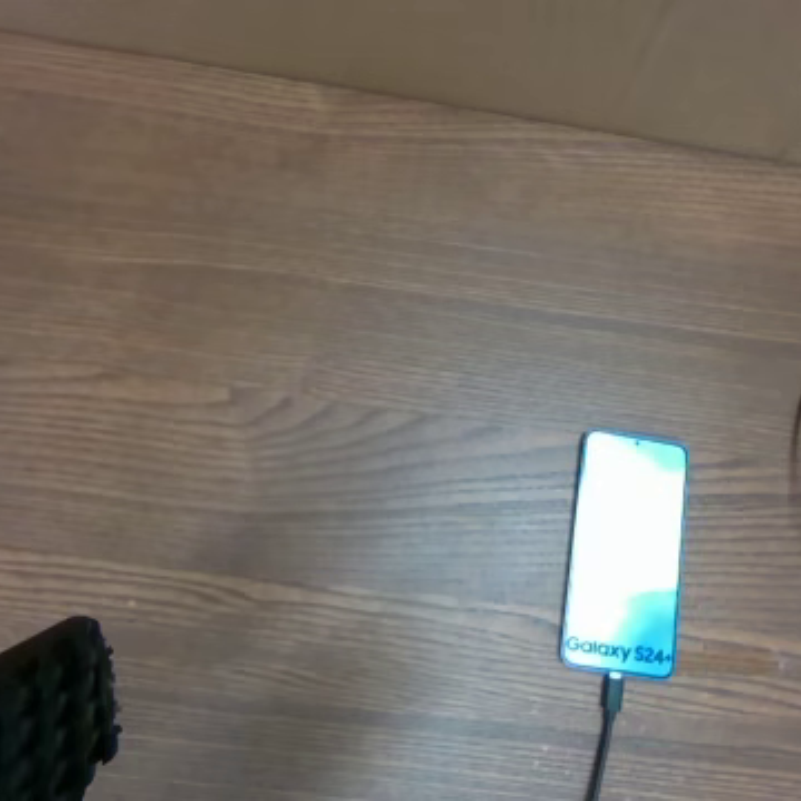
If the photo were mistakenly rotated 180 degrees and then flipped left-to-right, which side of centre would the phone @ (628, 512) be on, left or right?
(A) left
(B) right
B
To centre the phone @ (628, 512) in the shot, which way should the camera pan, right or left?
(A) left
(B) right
B
